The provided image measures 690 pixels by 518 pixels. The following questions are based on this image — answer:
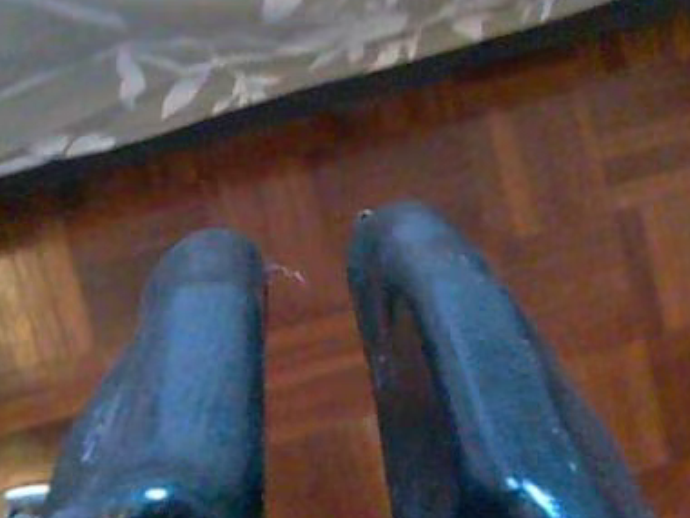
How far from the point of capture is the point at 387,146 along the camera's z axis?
709 mm

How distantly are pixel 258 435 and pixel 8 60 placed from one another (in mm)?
351

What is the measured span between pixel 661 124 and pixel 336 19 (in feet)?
1.48

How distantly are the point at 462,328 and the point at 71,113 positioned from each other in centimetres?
41.4

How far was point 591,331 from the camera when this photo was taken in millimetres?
756

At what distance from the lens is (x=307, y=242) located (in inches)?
27.48

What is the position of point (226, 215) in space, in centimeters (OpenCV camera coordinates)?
(-11.3, -4.1, 68.4)

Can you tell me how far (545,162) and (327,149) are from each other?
220 millimetres

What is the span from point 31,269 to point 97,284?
0.06 meters

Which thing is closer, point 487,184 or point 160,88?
point 160,88

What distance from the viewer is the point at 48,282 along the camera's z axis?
66.3cm

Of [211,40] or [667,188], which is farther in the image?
[667,188]

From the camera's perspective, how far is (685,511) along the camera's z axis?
786mm

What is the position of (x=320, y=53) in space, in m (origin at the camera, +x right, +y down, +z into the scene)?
(-0.017, -0.133, 0.482)

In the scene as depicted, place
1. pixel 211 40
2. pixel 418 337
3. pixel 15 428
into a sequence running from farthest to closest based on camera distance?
pixel 15 428 > pixel 211 40 > pixel 418 337

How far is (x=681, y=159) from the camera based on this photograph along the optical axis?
766 millimetres

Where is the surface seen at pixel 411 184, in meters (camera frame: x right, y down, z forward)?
(0.063, -0.072, 0.716)

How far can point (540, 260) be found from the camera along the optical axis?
2.438 feet

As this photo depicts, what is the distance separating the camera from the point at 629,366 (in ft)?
2.51

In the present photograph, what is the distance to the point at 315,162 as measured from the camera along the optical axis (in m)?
0.70

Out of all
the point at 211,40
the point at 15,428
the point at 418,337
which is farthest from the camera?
the point at 15,428

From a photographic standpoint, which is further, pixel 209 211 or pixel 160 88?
pixel 209 211
